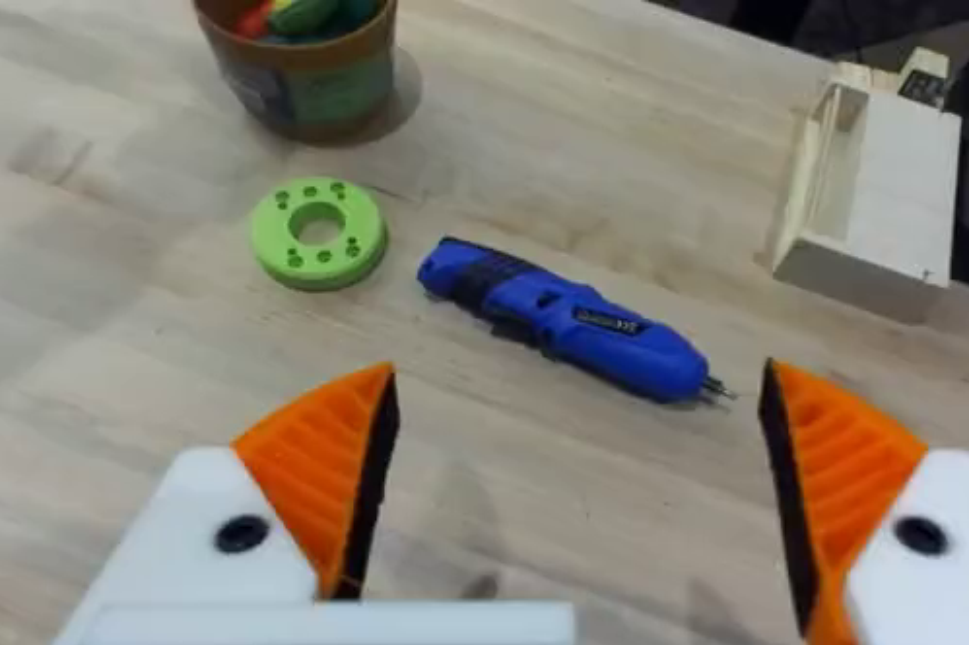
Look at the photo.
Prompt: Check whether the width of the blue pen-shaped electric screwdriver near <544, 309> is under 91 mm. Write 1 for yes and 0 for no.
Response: 1

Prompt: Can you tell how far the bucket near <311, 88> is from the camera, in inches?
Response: 19.5 in

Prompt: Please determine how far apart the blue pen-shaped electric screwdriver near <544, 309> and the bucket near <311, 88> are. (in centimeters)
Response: 22.8 cm

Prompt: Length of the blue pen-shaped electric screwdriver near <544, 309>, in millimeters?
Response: 223 mm

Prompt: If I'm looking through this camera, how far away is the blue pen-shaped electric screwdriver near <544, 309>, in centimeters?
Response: 46.4 cm

